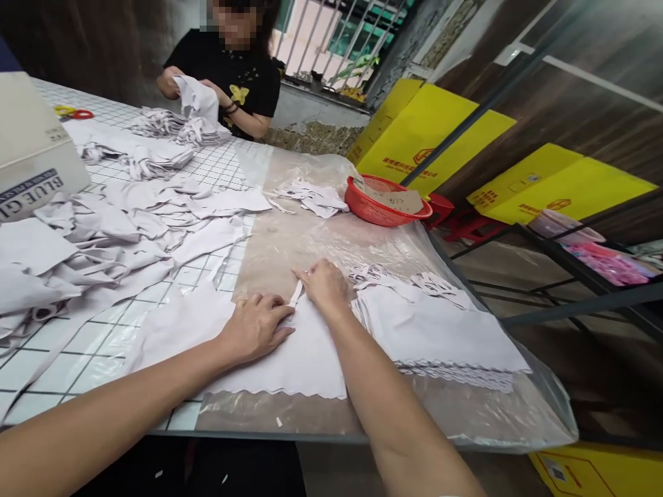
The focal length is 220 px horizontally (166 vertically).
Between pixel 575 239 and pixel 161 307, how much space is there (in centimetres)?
189.2

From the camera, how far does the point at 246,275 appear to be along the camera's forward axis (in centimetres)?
38.9

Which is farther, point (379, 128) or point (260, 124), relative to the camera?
point (379, 128)

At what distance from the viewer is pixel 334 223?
0.67 meters

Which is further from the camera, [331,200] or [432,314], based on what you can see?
[331,200]

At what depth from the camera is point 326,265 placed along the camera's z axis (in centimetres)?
43.1

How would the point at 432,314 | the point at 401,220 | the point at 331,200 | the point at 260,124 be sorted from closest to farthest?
the point at 432,314, the point at 331,200, the point at 401,220, the point at 260,124

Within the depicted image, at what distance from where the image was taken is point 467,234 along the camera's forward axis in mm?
2709

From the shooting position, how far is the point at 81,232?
0.26 metres

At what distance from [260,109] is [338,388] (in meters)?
1.21

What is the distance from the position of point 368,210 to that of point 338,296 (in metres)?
0.49

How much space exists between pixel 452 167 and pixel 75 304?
223.8 centimetres

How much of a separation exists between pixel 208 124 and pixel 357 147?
1.26 m

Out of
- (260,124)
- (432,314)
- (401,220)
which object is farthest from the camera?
(260,124)

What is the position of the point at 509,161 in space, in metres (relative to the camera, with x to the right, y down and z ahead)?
(1.435, -0.965, 2.255)

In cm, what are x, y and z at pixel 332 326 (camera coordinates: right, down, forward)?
(-0.1, 15.7, 34.1)

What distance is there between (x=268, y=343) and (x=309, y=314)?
0.12 metres

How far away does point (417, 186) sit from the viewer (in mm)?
1792

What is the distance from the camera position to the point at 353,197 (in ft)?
2.48

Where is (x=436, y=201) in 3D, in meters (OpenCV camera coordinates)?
(0.828, -0.523, 2.085)

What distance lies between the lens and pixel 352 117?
1.69 meters

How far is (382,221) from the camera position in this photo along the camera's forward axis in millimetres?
797

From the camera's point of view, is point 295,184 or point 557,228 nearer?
point 295,184
